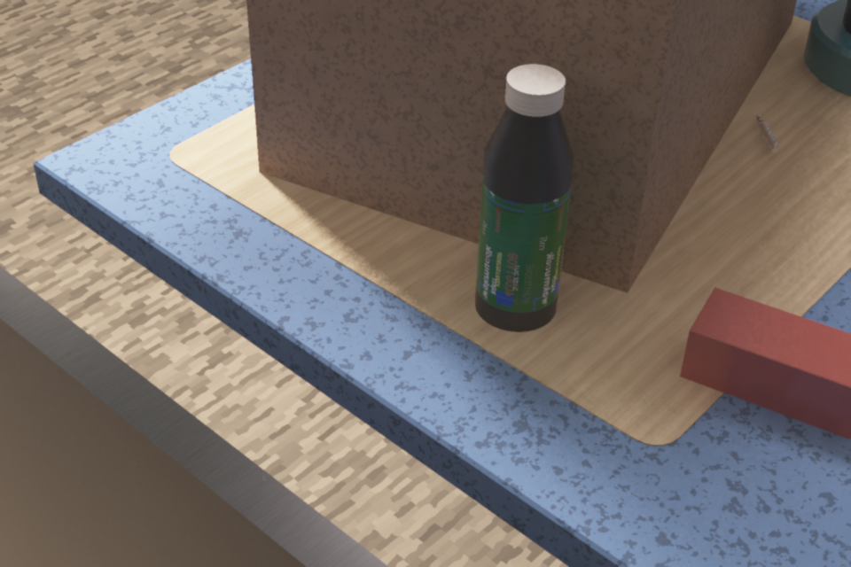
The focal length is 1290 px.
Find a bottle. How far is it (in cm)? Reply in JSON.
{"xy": [525, 204], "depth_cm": 68.1}
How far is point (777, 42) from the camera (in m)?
0.997
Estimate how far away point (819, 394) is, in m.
0.673
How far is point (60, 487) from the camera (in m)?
0.601
